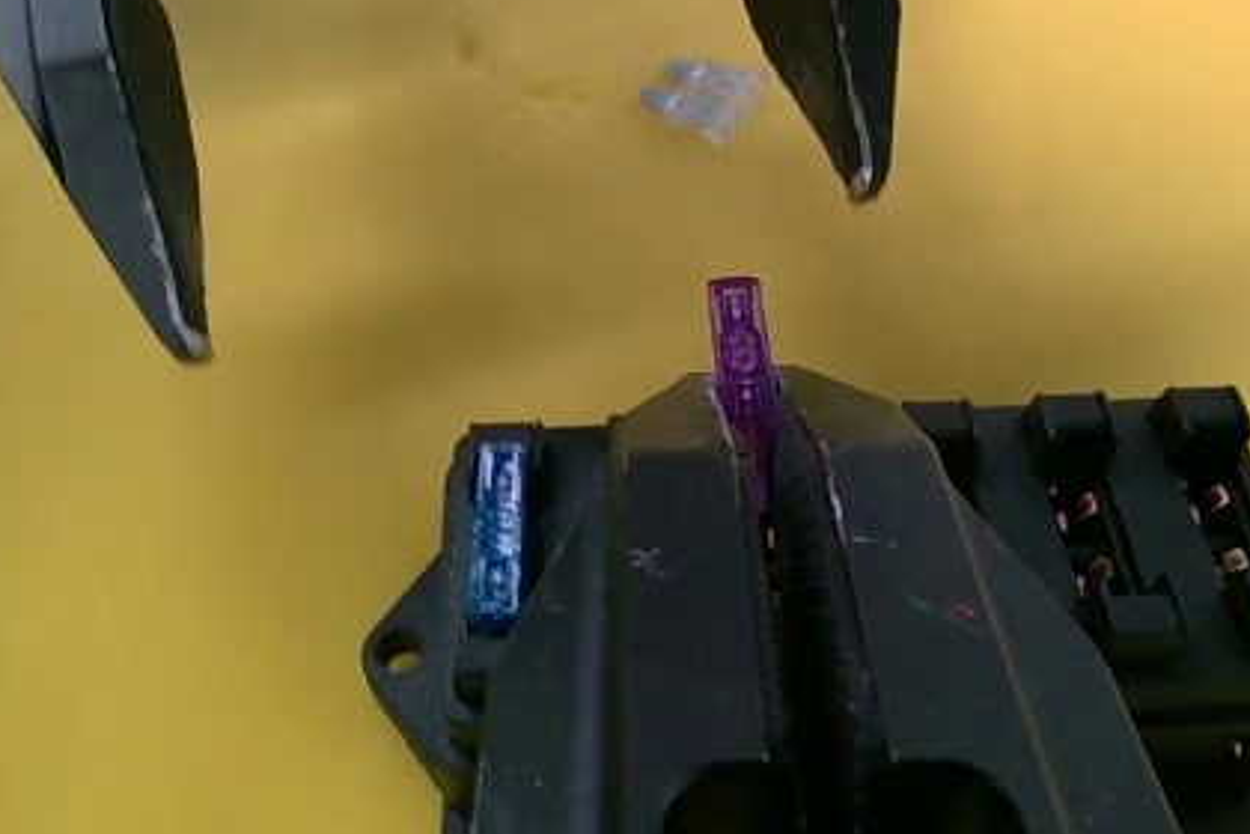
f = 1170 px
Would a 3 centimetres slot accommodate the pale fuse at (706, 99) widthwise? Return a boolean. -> true
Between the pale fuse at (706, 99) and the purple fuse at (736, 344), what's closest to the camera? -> the purple fuse
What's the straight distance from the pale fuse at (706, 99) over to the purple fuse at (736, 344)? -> 9.6 centimetres
